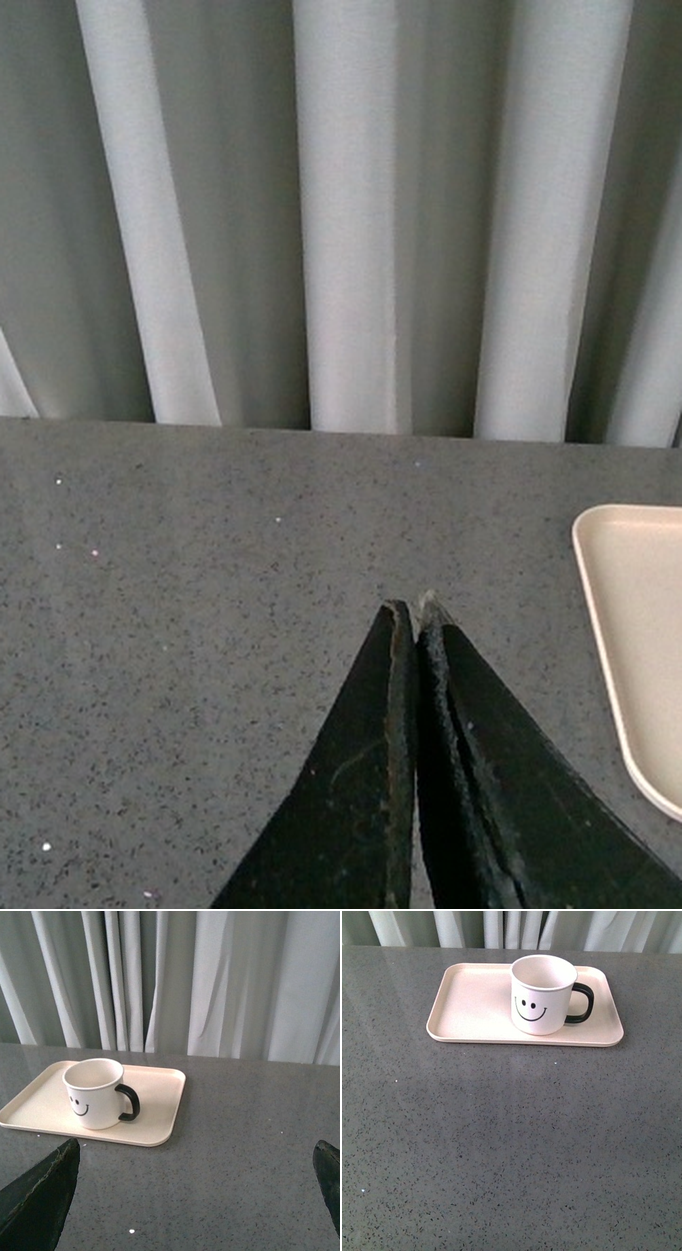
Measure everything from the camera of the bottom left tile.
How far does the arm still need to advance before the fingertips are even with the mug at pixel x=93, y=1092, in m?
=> 0.281 metres
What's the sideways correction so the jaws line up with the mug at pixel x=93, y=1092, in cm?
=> 12.8 centimetres to the left
